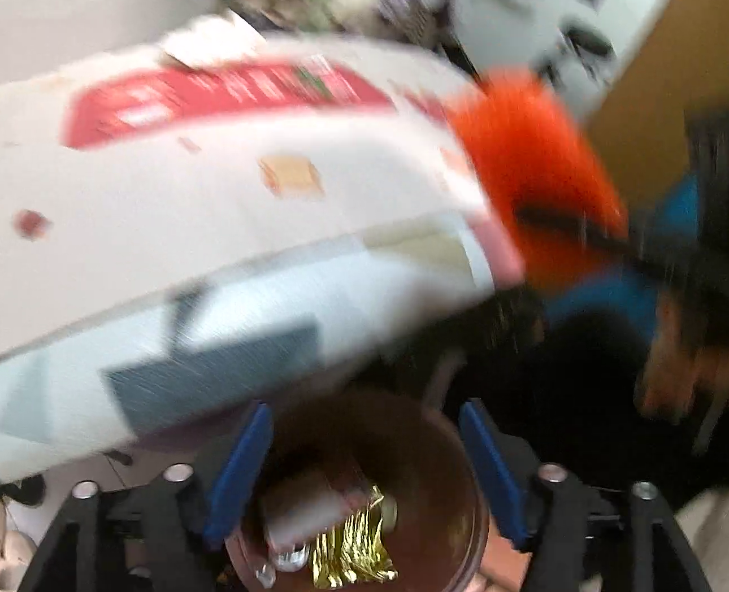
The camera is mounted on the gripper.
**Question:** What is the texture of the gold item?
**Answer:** Shiny and crinkled

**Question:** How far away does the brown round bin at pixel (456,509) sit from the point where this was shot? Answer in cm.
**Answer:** about 32.7 cm

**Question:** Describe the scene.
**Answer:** A two-fingered gripper with blue pads is held above a round, dark brown bin with some discarded items inside, including crinkled gold foil. Beside it is a surface with a pale printed covering, and a fuzzy bright orange object is at the right. Much of the view is blurred, with dark shapes along the right side.

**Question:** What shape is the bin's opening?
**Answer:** Round

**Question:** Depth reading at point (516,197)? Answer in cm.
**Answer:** about 16.0 cm

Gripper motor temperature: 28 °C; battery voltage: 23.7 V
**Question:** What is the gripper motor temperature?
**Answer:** The gripper motor temperature is 28 °C.

